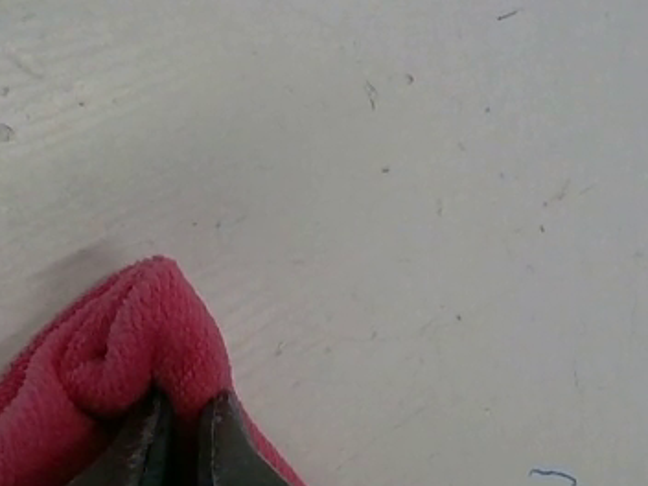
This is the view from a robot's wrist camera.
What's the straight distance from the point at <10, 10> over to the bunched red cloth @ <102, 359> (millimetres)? 72 millimetres
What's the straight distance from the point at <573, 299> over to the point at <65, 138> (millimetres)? 172 millimetres
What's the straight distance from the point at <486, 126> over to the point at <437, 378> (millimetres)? 76 millimetres
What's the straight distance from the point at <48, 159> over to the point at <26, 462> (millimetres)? 61 millimetres
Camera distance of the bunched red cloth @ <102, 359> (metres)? 0.129 metres
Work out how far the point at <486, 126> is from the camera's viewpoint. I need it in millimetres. 223 millimetres
